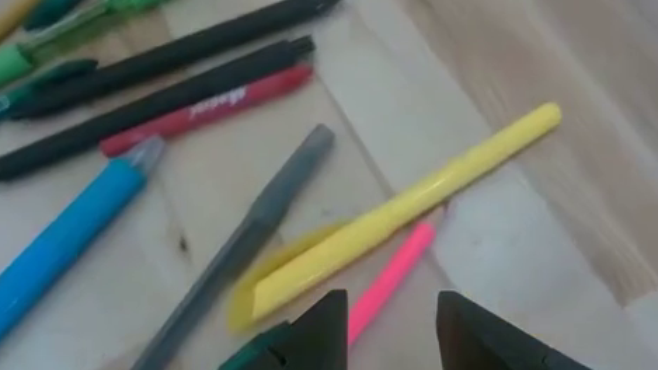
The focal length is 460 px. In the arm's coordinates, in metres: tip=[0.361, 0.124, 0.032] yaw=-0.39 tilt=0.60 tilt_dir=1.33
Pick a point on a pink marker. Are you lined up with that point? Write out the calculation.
Pink marker: at (413, 248)
Where the gripper would land if lowered vertically: (397, 313)
Gap right in the image ~ 0.006 m
Gap up in the image ~ 0.022 m
Image right, in the arm's axes = (cos(yaw), sin(yaw)) = (cos(-0.39), sin(-0.39)) = (0.925, -0.380)
Image up, in the arm's axes = (-sin(yaw), cos(yaw)) = (0.380, 0.925)
Move = gap right * image right + gap up * image up = 0.006 * (0.925, -0.380) + 0.022 * (0.380, 0.925) = (0.014, 0.018) m
Goal = tip + move = (0.361, 0.124) + (0.014, 0.018) = (0.375, 0.142) m
Length of the move = sqrt(0.014**2 + 0.018**2) = 0.023 m
Lined up (within 0.02 m)? 0.023 >= 0.02, so no
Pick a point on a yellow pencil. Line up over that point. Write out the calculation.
Yellow pencil: at (366, 233)
Where the gripper would land if lowered vertically: (397, 313)
Gap right in the image ~ -0.010 m
Gap up in the image ~ 0.026 m
Image right, in the arm's axes = (cos(yaw), sin(yaw)) = (cos(-0.39), sin(-0.39)) = (0.925, -0.380)
Image up, in the arm's axes = (-sin(yaw), cos(yaw)) = (0.380, 0.925)
Move = gap right * image right + gap up * image up = -0.010 * (0.925, -0.380) + 0.026 * (0.380, 0.925) = (0.001, 0.028) m
Goal = tip + move = (0.361, 0.124) + (0.001, 0.028) = (0.362, 0.152) m
Length of the move = sqrt(0.001**2 + 0.028**2) = 0.028 m
Already lined up (within 0.02 m)? 0.028 >= 0.02, so no
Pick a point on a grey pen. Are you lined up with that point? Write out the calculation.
Grey pen: at (267, 213)
Where the gripper would land if lowered vertically: (397, 313)
Gap right in the image ~ -0.046 m
Gap up in the image ~ 0.035 m
Image right, in the arm's axes = (cos(yaw), sin(yaw)) = (cos(-0.39), sin(-0.39)) = (0.925, -0.380)
Image up, in the arm's axes = (-sin(yaw), cos(yaw)) = (0.380, 0.925)
Move = gap right * image right + gap up * image up = -0.046 * (0.925, -0.380) + 0.035 * (0.380, 0.925) = (-0.029, 0.050) m
Goal = tip + move = (0.361, 0.124) + (-0.029, 0.050) = (0.332, 0.174) m
Length of the move = sqrt((-0.029)**2 + 0.050**2) = 0.058 m
Lined up (within 0.02 m)? 0.058 >= 0.02, so no
